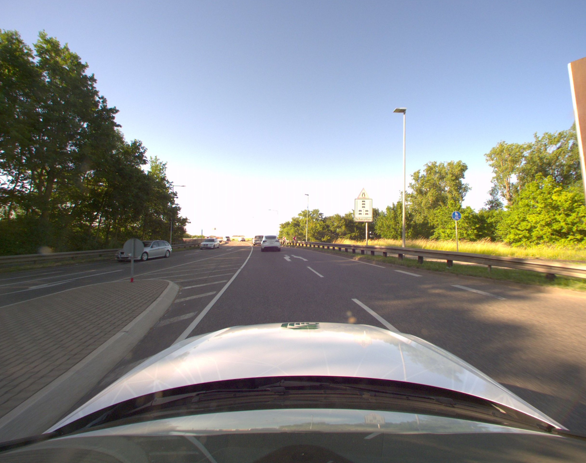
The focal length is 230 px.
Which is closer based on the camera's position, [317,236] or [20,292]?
[20,292]

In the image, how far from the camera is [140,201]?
21052 millimetres

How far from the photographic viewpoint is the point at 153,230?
31105 mm

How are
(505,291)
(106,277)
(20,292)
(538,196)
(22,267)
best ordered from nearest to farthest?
(505,291) < (20,292) < (106,277) < (22,267) < (538,196)

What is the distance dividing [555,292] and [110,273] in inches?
591

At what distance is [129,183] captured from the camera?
1798 cm

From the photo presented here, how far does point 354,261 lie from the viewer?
13.4 meters

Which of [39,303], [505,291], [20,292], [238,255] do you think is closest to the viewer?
[39,303]

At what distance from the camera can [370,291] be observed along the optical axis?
6066 mm

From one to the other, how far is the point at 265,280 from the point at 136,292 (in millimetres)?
3699

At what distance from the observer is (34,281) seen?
8735 mm

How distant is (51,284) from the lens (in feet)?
26.5

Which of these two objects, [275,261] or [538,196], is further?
[538,196]

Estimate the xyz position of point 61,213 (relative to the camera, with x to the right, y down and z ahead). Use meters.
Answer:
(-19.33, -1.47, 19.84)

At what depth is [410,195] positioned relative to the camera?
7053 cm

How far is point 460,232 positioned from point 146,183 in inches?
2049

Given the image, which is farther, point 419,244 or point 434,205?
point 434,205

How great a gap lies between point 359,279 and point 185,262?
11264mm

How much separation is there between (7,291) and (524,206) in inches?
2209

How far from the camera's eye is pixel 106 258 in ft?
55.0

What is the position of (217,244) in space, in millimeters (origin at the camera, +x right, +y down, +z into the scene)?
(-10868, 1816, 33776)

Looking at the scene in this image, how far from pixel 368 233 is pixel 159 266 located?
59952mm

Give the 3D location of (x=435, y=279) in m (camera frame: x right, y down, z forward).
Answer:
(4.63, 1.53, 7.45)
